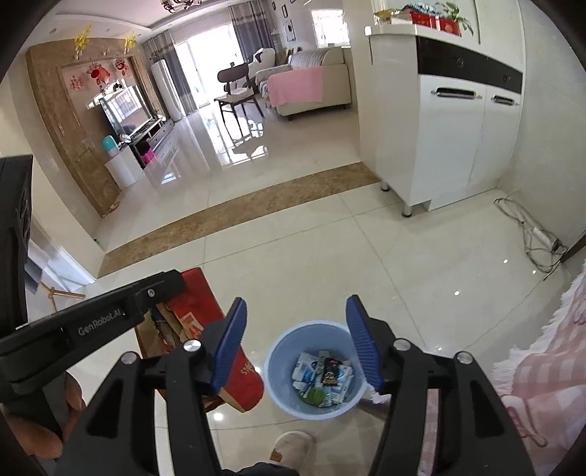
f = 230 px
From where the picture was taken, the white cabinet at (451,139) is about 69.2 cm away.
Between the brown floor strip at (238,209) and the spot at pixel (337,132), the one closer to the camera is the brown floor strip at (238,209).
From the camera's viewpoint, the closer of the spot at pixel (203,192) and the spot at pixel (190,98) is the spot at pixel (203,192).
The image puts the light blue bin at (282,353) at a depth of 53.6 cm.
As far as I can tell, the spot at pixel (376,359) is 7.2 cm from the camera.
